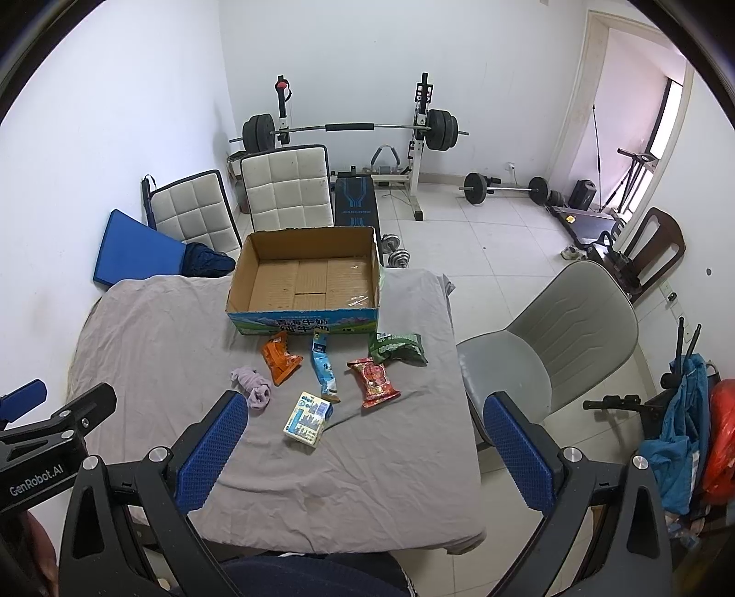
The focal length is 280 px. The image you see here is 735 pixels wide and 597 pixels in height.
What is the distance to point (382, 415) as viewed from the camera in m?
0.530

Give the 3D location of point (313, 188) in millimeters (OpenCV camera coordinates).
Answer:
(-229, -530, 1139)

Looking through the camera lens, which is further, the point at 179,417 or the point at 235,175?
the point at 235,175

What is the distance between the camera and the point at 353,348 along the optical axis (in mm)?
615

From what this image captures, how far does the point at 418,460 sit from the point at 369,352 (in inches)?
9.90

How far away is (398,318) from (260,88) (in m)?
1.995

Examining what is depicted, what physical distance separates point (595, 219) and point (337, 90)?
106.04 inches

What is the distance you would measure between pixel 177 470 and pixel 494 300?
1728 millimetres

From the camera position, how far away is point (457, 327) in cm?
146.0

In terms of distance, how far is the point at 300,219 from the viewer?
124.6 cm

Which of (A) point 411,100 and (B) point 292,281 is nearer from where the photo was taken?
(B) point 292,281

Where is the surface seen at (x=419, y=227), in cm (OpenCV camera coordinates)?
(37.9, -59.0, 194.3)

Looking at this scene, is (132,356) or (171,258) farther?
(171,258)

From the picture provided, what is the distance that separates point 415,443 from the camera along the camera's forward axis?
498mm

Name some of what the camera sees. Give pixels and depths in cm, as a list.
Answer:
- orange packet (279,358): 57.0 cm
- grey chair (565,335): 77.1 cm
- red packet (373,382): 56.5 cm
- empty cardboard box (308,280): 71.7 cm
- blue packet (324,368): 58.1 cm
- grey-clothed table (161,331): 61.6 cm

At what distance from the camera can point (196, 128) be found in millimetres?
1193

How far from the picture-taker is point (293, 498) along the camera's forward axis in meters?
0.430

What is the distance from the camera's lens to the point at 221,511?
39.5 centimetres
